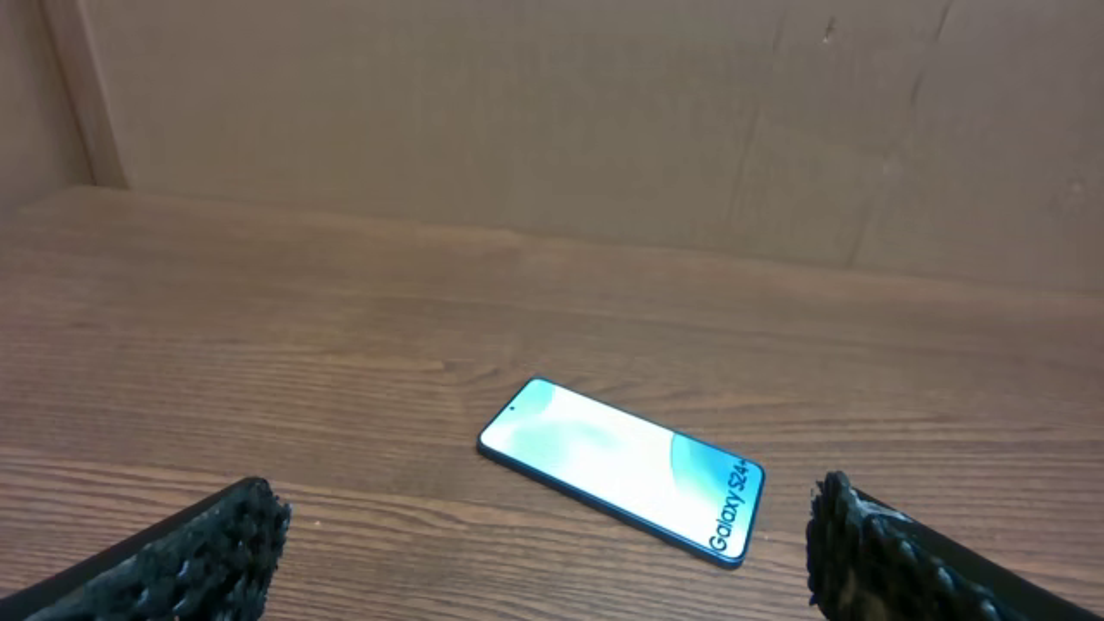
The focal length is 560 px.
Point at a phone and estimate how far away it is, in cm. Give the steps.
Pixel: (646, 473)
Edge pixels: (501, 410), (753, 520)
Size in the image = sqrt((753 - 501)^2 + (520 - 410)^2) = 275 px
True size: about 15.7 cm
Distance = focal length * true size / size in the image = 560 * 15.7 / 275 = 32.0 cm
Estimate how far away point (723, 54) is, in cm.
52.7
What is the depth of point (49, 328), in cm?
40.3
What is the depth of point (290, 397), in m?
0.36
